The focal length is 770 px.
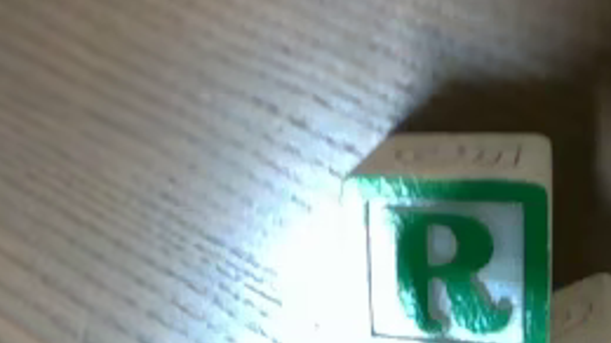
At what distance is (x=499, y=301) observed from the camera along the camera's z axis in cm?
11.0

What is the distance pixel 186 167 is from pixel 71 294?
0.143 ft

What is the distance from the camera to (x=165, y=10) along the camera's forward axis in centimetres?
14.8

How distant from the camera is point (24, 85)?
163 mm

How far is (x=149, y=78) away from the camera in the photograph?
153 mm

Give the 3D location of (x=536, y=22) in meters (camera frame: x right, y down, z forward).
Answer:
(0.039, -0.025, 0.127)

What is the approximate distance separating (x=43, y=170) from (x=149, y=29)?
0.136 feet

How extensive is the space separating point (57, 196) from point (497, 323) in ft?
0.329

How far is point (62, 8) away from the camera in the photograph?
0.509ft

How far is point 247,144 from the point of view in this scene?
14.9cm

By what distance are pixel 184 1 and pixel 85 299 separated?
0.233 feet

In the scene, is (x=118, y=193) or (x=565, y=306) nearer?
(x=565, y=306)

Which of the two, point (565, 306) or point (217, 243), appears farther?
point (217, 243)

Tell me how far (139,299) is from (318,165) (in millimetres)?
52

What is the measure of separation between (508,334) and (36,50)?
11.0 centimetres

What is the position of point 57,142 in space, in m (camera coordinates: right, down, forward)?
(-0.053, -0.006, 0.163)

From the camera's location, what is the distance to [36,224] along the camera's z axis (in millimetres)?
171

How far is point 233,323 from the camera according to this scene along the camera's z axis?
0.526 ft

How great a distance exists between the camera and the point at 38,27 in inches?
6.22

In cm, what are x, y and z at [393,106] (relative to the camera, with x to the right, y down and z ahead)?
(1.6, -1.2, 13.8)
